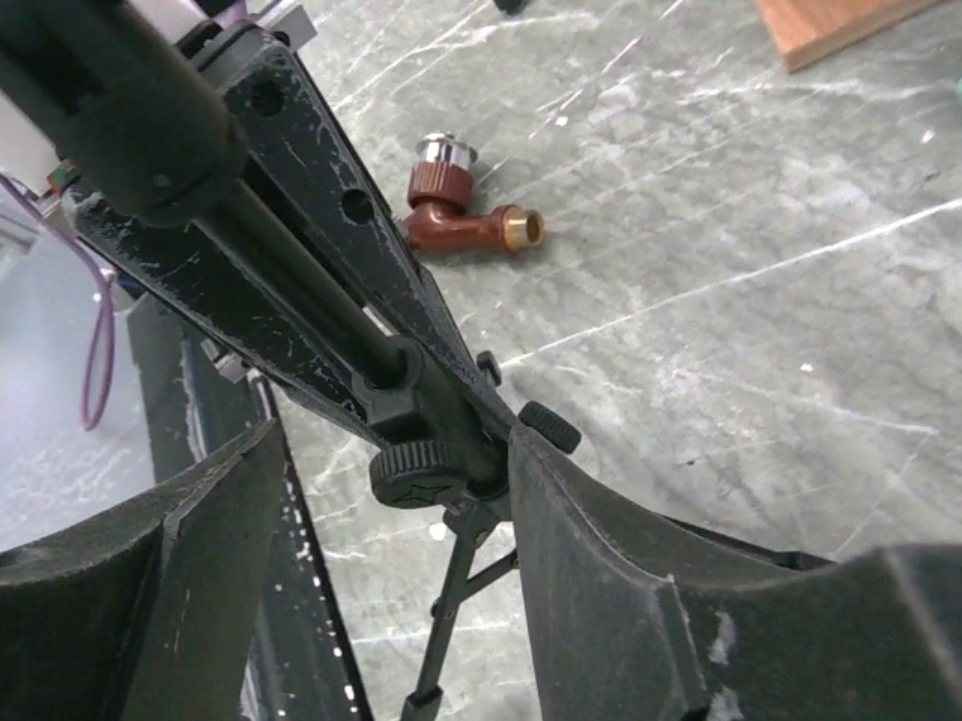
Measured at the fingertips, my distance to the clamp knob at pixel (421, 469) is 13 millimetres.
